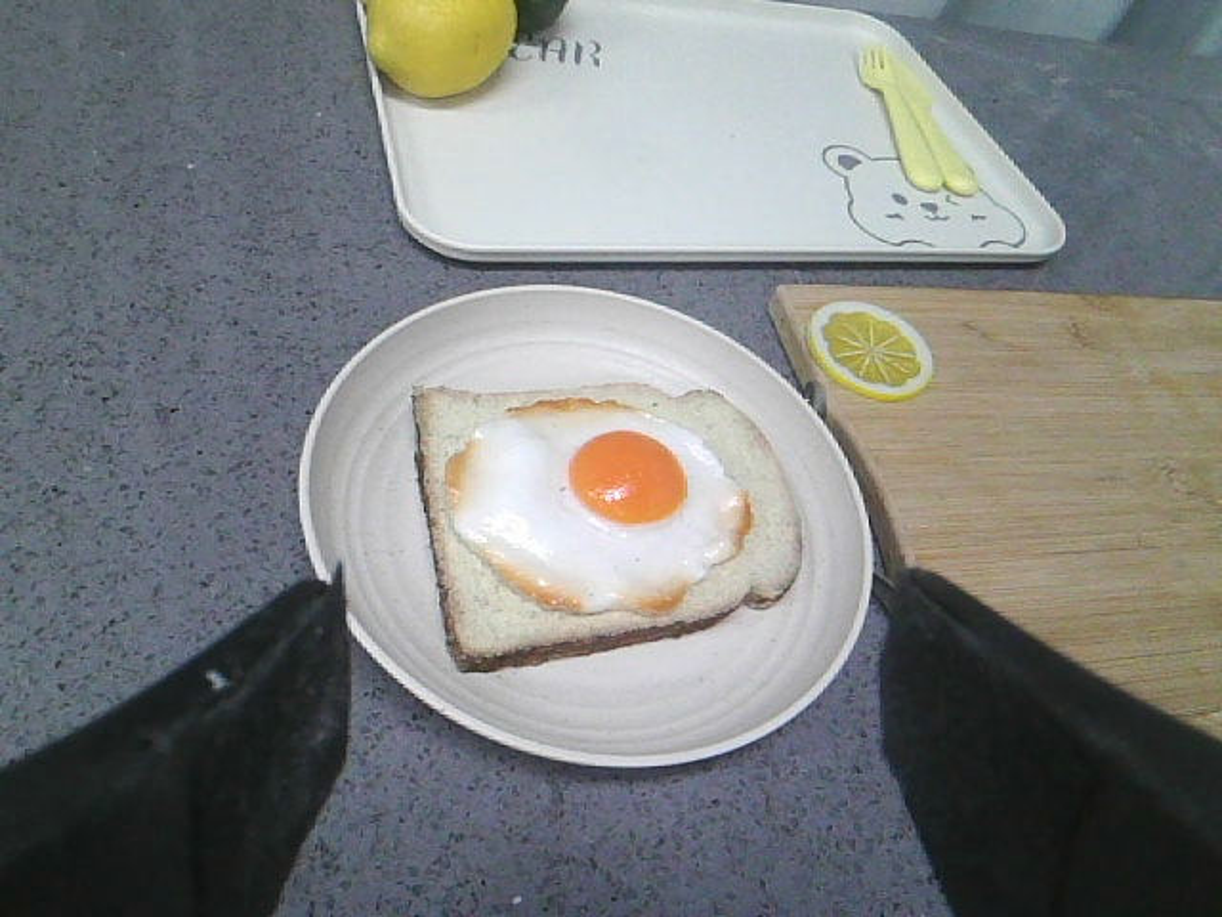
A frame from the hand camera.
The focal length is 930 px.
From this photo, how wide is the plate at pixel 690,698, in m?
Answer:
about 0.195 meters
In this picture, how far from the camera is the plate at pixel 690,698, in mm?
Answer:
about 305 millimeters
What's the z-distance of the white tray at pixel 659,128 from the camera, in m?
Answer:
about 0.547 meters
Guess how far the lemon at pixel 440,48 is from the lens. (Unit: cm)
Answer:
about 46.6 centimeters
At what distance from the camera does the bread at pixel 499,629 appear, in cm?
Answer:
about 29.1 centimeters
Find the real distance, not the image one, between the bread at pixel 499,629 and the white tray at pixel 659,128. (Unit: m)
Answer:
about 0.352 meters
